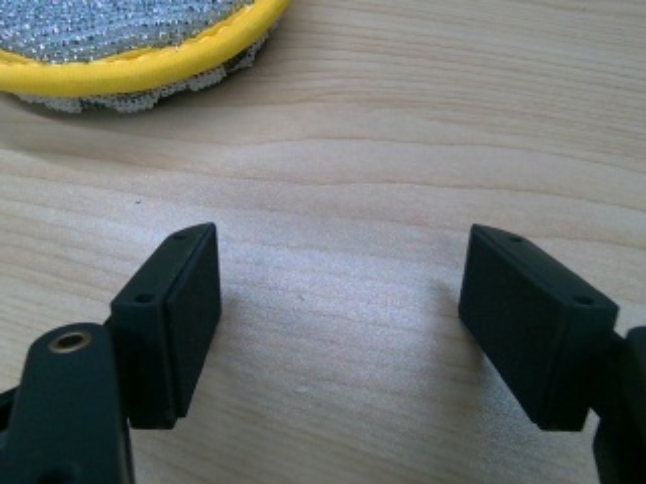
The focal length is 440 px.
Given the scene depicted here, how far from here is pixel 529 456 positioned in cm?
9.6

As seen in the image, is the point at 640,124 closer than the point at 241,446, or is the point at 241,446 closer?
the point at 241,446

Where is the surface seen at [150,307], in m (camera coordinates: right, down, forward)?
(-0.025, 0.010, 0.063)

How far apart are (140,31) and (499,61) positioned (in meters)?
0.118

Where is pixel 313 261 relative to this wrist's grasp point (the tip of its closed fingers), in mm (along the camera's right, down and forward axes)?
(-7, -1, 3)

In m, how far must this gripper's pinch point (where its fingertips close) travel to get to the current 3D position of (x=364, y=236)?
0.013

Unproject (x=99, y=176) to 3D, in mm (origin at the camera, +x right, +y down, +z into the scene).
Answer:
(-65, -19, 125)

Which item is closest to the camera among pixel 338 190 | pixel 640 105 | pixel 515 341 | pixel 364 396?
pixel 515 341

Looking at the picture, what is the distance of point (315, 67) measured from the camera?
0.151m

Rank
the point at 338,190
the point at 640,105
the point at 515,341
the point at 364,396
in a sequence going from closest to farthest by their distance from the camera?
1. the point at 515,341
2. the point at 364,396
3. the point at 338,190
4. the point at 640,105

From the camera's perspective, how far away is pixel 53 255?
11.3 cm

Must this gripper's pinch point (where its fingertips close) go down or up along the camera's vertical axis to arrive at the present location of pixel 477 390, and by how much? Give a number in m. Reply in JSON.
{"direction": "down", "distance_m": 0.028}

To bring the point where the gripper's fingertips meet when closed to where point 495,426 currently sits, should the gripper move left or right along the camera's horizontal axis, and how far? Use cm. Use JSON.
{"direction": "right", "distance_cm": 3.4}

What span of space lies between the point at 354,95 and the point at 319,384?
93 millimetres

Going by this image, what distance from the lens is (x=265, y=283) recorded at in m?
0.112

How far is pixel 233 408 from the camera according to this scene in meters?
0.097

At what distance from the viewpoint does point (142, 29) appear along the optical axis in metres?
0.116

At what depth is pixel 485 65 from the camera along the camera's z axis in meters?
0.155

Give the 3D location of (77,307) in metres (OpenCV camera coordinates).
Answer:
(-0.061, 0.016, 0.106)

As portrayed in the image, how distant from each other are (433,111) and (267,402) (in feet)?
0.334

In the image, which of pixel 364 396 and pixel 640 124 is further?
pixel 640 124

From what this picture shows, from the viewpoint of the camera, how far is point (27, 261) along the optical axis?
11.2 centimetres

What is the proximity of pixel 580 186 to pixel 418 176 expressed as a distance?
0.156ft

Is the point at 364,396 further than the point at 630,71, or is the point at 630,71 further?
the point at 630,71

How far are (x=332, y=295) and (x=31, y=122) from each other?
11.0cm

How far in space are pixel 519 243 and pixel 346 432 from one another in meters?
0.054

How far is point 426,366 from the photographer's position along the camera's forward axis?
0.340 ft
